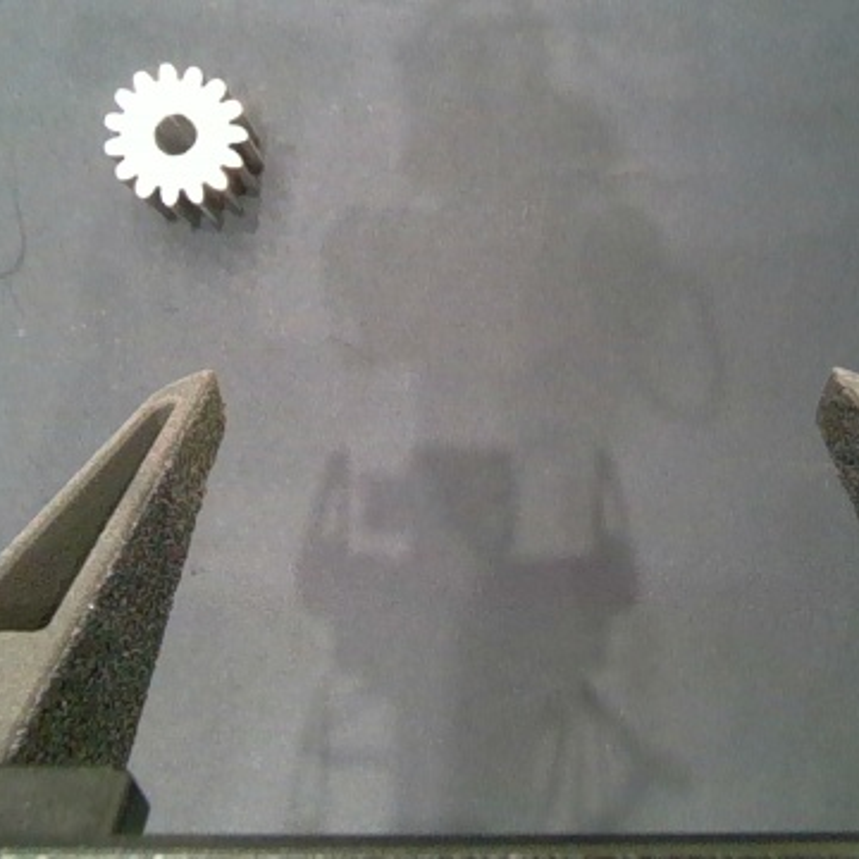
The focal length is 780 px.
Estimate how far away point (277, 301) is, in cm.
30.4
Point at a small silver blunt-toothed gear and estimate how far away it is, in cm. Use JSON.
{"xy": [182, 146], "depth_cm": 28.8}
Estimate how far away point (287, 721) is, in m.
0.30
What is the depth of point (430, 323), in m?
0.31
